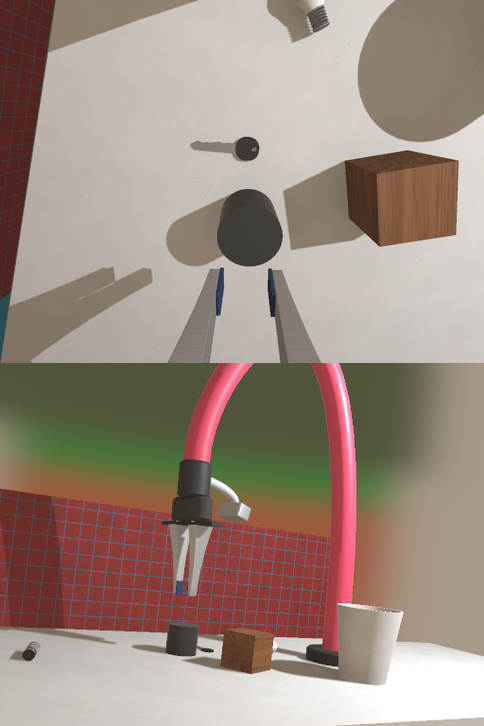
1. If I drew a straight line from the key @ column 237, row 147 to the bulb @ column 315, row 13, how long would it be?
around 0.104 meters
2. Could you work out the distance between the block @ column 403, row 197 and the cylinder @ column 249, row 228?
around 0.100 meters
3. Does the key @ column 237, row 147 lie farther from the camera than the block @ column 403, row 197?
yep
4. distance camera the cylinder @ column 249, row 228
around 0.178 meters
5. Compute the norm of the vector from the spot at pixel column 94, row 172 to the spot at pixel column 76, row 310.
around 0.134 meters
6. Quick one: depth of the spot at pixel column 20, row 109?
around 0.598 meters
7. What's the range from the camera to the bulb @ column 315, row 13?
around 0.171 meters
